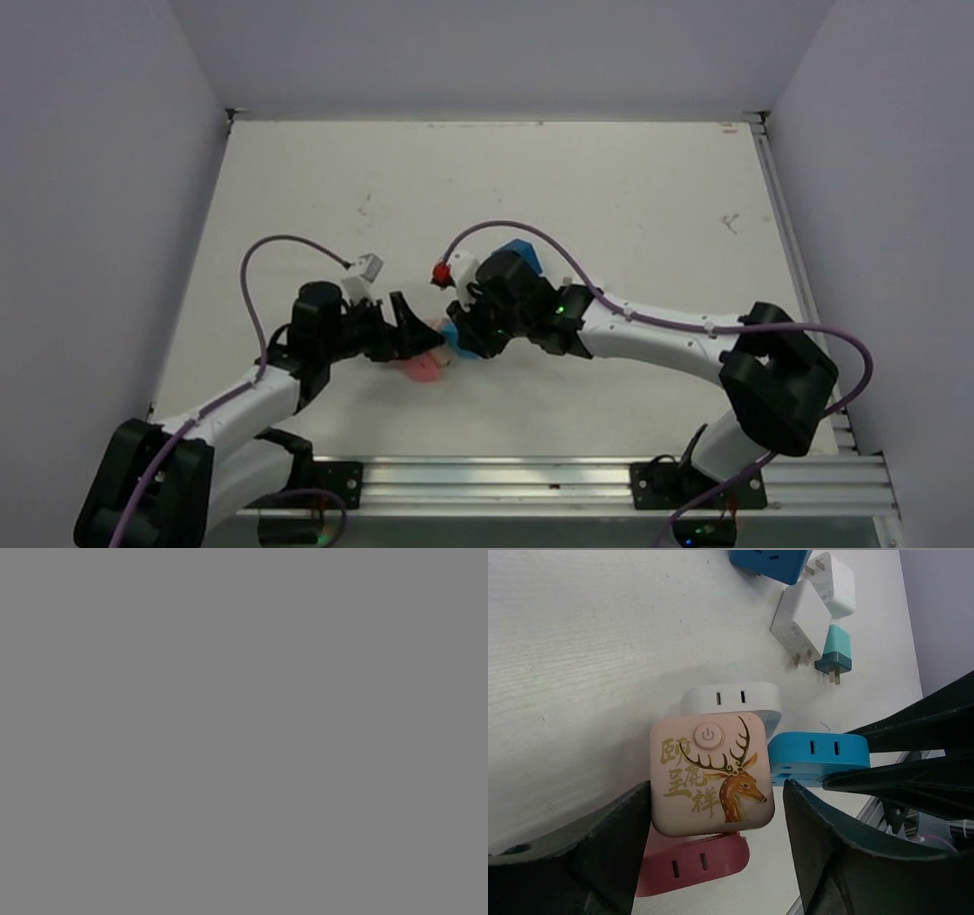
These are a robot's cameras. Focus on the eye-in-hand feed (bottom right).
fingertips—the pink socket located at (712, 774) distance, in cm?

1.6

